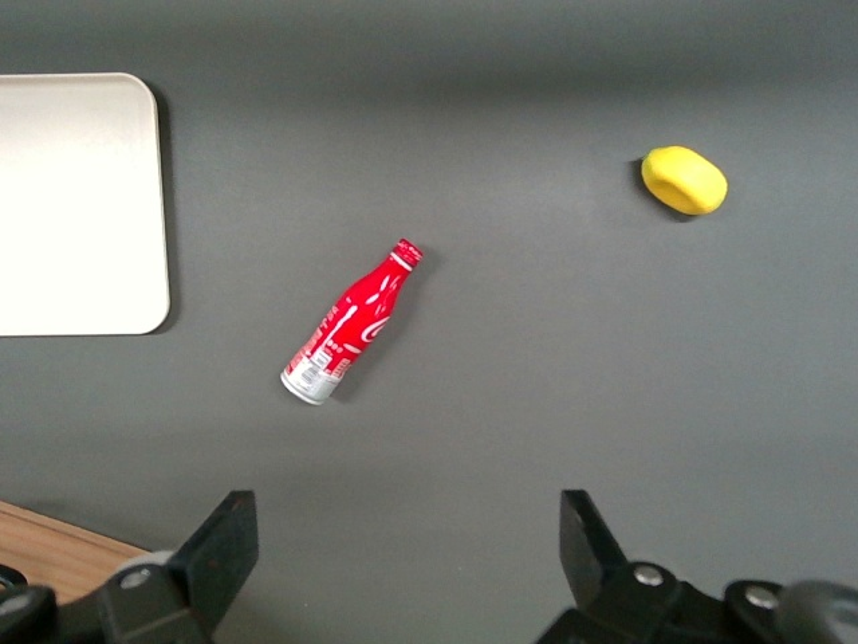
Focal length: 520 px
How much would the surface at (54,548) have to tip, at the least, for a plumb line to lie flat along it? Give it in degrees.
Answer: 47°.
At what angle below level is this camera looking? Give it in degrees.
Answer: 85°.
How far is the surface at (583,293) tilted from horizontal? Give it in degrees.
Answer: 0°.
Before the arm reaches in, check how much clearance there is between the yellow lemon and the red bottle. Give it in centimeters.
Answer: 23.0 centimeters.
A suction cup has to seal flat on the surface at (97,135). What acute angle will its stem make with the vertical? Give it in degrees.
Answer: 2°.
